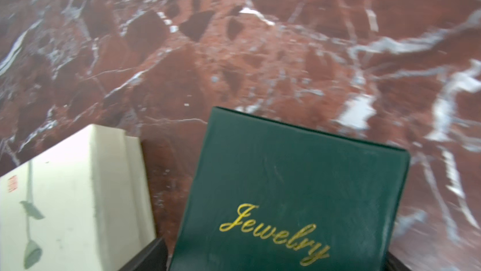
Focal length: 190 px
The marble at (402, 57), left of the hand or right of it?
right
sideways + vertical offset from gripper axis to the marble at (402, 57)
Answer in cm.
right 7.4 centimetres / up 7.8 centimetres
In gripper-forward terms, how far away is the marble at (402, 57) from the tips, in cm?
approximately 5.1 centimetres
